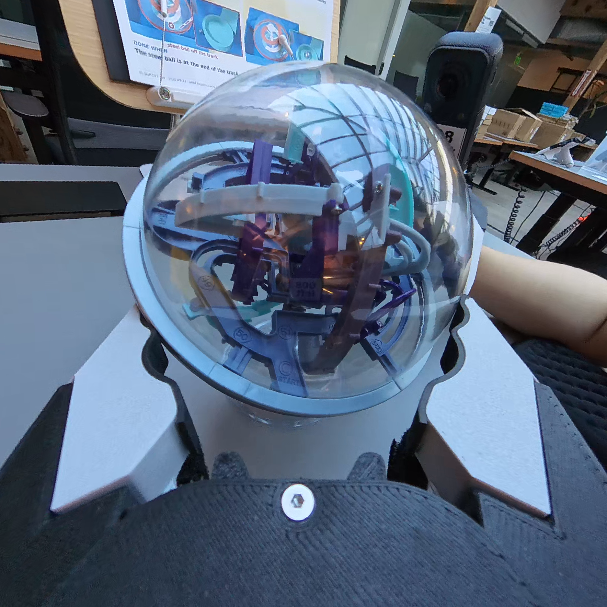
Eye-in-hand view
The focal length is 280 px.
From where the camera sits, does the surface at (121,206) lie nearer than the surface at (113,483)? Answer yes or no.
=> no
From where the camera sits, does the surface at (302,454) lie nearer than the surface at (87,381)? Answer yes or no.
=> no
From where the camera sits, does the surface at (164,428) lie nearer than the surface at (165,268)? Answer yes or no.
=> yes
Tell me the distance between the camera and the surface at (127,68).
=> 12.1 inches
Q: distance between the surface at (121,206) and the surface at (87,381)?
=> 15.6 inches
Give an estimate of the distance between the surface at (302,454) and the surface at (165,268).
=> 6.3 inches
